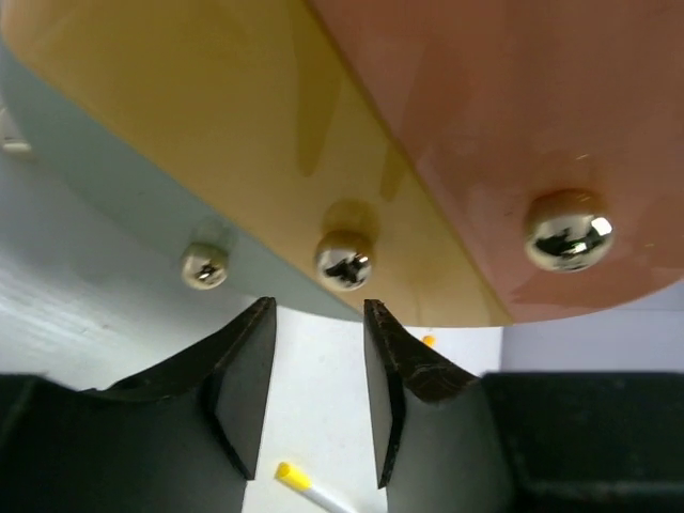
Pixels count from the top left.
The camera is separated from point (324, 46) by 8.5 cm.
The distance between the lens and point (457, 106) is 9.5 cm.
From where the picture was taken, point (106, 249) is about 21.9 cm away.
Point (429, 84) and point (106, 249) are 19.2 cm apart.
Comparing how far point (429, 84) and point (208, 300) are from the camera, the farther is point (208, 300).
